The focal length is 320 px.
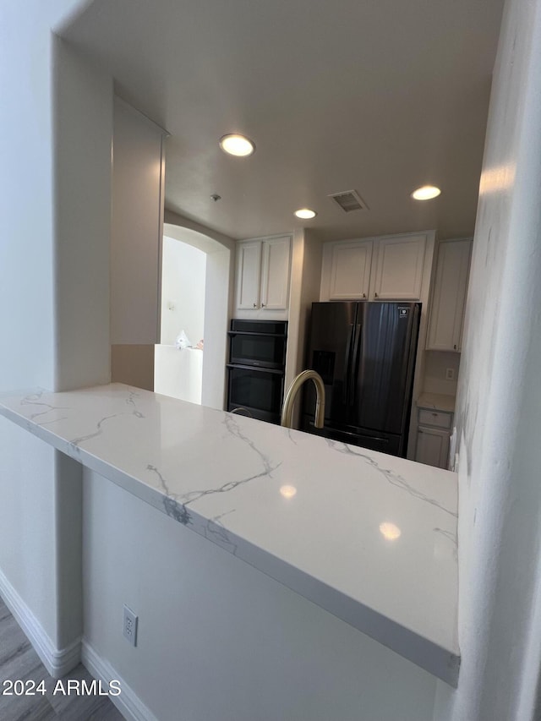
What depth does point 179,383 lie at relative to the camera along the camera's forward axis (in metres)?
4.39

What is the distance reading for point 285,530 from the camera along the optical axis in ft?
1.54

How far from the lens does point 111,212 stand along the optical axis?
1186mm

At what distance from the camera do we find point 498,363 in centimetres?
30

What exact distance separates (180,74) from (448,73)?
919 mm

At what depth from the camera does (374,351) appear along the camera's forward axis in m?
2.57

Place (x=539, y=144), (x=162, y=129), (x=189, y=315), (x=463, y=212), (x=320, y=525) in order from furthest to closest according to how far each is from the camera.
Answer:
(x=189, y=315) → (x=463, y=212) → (x=162, y=129) → (x=320, y=525) → (x=539, y=144)

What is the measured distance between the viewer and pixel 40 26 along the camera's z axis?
1023 mm

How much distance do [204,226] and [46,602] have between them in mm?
2672

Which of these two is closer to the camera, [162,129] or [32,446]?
[32,446]

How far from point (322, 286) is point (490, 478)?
3.01m

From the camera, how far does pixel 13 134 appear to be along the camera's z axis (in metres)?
1.15

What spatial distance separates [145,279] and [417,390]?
2.30 meters

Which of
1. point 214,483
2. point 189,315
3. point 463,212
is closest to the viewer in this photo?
point 214,483

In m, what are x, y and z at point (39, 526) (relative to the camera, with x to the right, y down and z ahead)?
(-0.86, 0.62, 1.17)

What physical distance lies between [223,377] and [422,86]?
2673 mm

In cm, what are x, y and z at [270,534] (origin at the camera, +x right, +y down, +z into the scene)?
(0, 25, 46)

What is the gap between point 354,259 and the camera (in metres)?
2.98

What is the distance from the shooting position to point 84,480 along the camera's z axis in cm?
114

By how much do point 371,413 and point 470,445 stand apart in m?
2.18

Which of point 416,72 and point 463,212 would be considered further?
point 463,212

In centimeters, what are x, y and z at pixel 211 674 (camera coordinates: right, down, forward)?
(-15, 83, 83)

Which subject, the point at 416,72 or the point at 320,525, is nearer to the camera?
the point at 320,525
